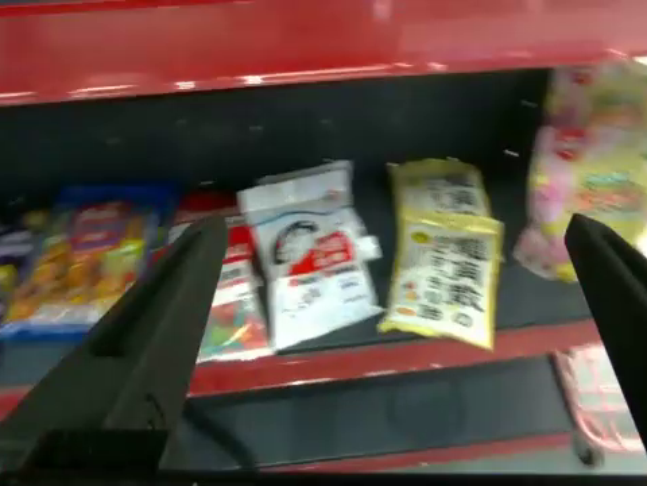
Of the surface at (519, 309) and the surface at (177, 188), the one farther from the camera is the surface at (177, 188).
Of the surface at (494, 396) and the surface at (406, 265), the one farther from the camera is the surface at (494, 396).
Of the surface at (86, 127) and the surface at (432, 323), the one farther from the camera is the surface at (86, 127).
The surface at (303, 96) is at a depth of 60 cm.
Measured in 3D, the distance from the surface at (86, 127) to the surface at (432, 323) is 51 cm.
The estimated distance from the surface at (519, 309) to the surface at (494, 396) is 40 cm.
